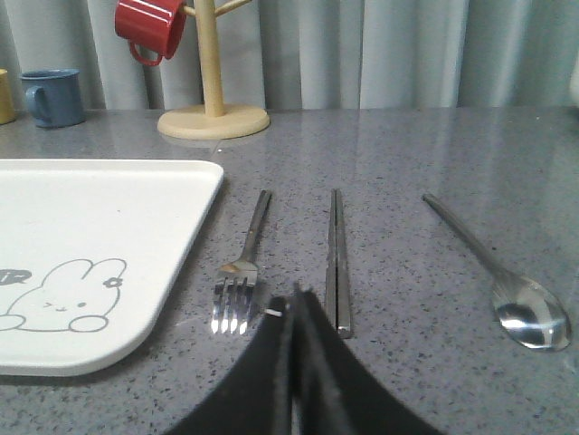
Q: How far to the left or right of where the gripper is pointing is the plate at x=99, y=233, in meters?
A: 0.144 meters left
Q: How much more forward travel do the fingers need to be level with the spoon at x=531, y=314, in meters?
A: ~0.103 meters
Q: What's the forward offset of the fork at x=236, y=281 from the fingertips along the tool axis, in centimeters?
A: ~13.0 centimeters
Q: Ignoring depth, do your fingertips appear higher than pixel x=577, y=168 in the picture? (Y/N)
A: N
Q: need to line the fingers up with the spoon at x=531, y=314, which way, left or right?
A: right
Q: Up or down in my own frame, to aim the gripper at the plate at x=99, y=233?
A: down
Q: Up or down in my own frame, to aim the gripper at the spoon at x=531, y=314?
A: down
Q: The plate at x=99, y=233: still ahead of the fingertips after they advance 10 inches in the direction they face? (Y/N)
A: N
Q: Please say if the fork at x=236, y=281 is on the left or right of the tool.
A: left
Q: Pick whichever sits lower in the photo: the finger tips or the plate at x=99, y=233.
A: the finger tips
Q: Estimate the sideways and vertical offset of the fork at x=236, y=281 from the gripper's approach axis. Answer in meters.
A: 0.033 meters left, then 0.061 meters down
